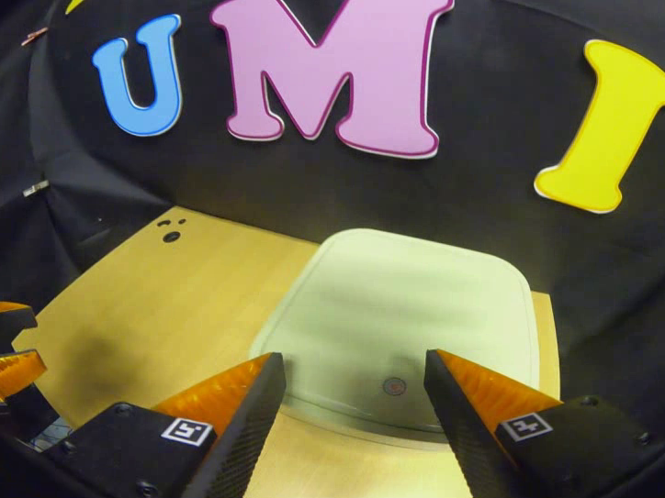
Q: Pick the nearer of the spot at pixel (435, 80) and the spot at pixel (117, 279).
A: The spot at pixel (435, 80).
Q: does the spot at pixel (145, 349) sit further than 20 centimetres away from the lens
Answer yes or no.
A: Yes.
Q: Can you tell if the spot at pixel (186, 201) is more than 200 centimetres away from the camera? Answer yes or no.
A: No.
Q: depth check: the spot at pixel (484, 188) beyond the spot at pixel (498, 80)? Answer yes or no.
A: Yes.
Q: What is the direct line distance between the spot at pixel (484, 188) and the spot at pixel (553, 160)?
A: ~11.7 centimetres.
